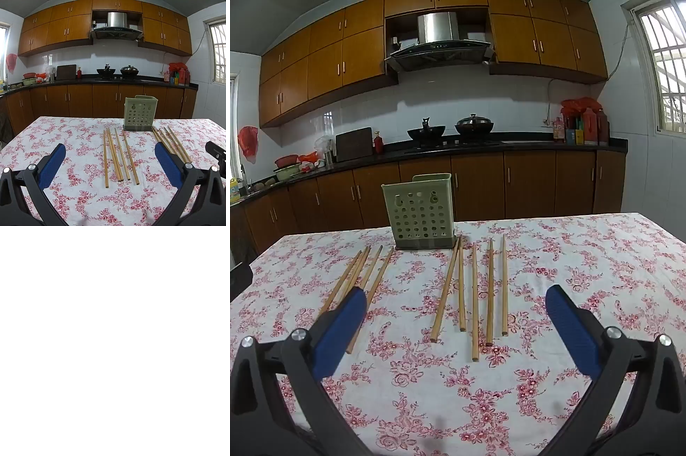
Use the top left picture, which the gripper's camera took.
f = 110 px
The dark kitchen counter located at 110,80 has a depth from the camera of 1.49 m.
From the floral-clothed table located at 76,139 to the pale green perforated utensil holder located at 139,112 it is 0.27 m.
Looking at the spot at 123,28 and the pale green perforated utensil holder located at 139,112, the one further back is the spot at 123,28.
Of the two, the spot at 128,41 and the spot at 176,141, the farther is the spot at 128,41.
Of the two, the spot at 29,61 and the floral-clothed table located at 76,139, the farther is the spot at 29,61.
In this image, the depth of the spot at 137,80 is roughly 1.62 m.
